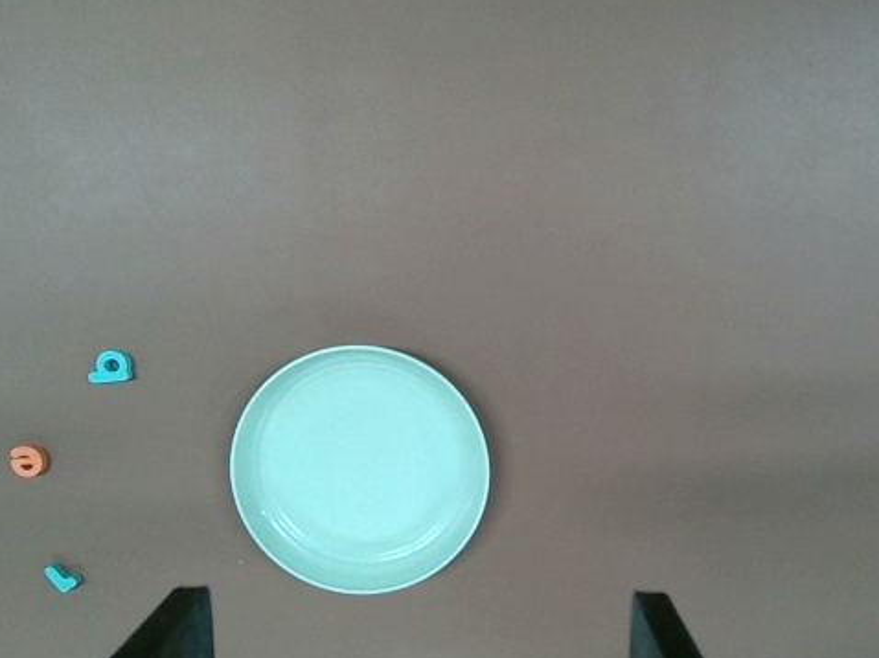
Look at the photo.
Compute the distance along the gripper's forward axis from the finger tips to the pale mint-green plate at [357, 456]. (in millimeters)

About 396 mm

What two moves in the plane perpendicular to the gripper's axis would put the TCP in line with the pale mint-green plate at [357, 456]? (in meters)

0.079 m left; 0.072 m down

